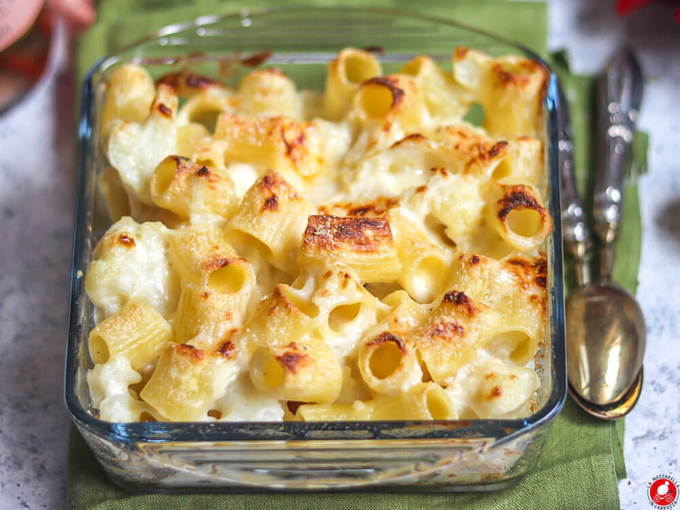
<question>depth from camera for the silver spoon at pixel (603, 299)
A. 2.6 inches B. 22.3 inches C. 5.3 inches D. 10.9 inches</question>
<answer>B.</answer>
<question>What's the spatial distance between the tube-shaped pasta at pixel (388, 406) and the silver spoon at pixel (603, 299)?
A. 5.3 inches B. 22.4 inches C. 13.8 inches D. 8.6 inches</question>
<answer>A.</answer>
<question>The point at (118, 99) vs the tube-shaped pasta at pixel (388, 406): is the first one nearer the camera?
A. Yes B. No</question>
<answer>B.</answer>
<question>Which is closer to where the photo was taken from, the spoon handle at pixel (613, 145) or the baked pasta at pixel (324, 245)?
A. the baked pasta B. the spoon handle</question>
<answer>A.</answer>
<question>Calculate the distance from the baked pasta at pixel (324, 245) to the glass baking dish at pixel (296, 439).
A. 1.3 inches B. 1.9 inches C. 2.8 inches D. 4.1 inches</question>
<answer>C.</answer>
<question>Can you tell how far the glass baking dish at pixel (296, 439) is from the camera?
A. 3.7 inches B. 6.4 inches C. 10.9 inches D. 18.5 inches</question>
<answer>D.</answer>
<question>Range to the spoon bowl at pixel (604, 343)?
A. 185.0 inches B. 90.7 inches C. 44.5 inches D. 21.8 inches</question>
<answer>D.</answer>
<question>The spoon handle at pixel (613, 145) from the spoon bowl at pixel (604, 343), distance?
A. 4.0 inches B. 7.7 inches</question>
<answer>A.</answer>
